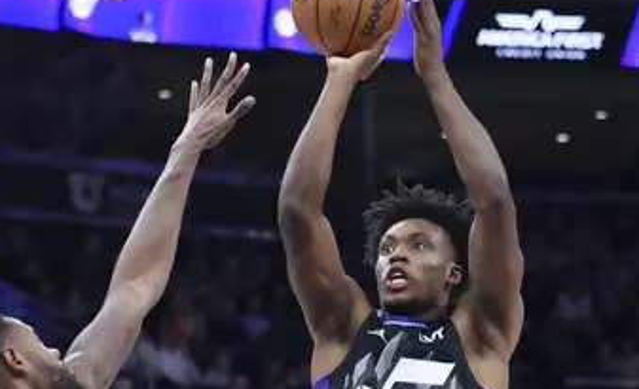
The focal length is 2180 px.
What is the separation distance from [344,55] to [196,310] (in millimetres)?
14646

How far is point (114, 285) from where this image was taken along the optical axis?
649 cm

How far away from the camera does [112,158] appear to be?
79.4 feet

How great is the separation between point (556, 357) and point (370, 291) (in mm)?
3104

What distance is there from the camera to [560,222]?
85.0 feet

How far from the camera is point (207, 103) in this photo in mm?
6628

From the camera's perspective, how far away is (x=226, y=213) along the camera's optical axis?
931 inches

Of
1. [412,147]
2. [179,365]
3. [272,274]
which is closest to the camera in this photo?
[179,365]

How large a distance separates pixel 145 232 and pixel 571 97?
1986 centimetres

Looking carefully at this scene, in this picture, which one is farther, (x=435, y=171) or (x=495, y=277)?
(x=435, y=171)

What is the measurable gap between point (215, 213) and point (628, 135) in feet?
22.3

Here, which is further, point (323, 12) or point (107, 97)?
point (107, 97)

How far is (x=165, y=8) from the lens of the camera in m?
22.3

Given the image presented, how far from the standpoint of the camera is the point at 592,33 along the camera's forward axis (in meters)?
23.5

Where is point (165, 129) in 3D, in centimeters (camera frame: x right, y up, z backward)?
(-183, 77, -2607)

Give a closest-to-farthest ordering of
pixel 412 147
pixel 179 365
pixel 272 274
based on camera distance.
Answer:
pixel 179 365 < pixel 272 274 < pixel 412 147

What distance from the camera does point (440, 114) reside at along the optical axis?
6200 millimetres

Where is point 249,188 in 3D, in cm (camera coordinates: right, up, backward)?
(-76, 6, -2361)

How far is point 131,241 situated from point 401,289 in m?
0.90

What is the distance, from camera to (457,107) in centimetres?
617

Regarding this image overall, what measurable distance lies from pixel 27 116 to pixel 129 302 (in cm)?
1846

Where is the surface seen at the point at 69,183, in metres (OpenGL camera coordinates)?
(-2.63, 0.12, -22.90)
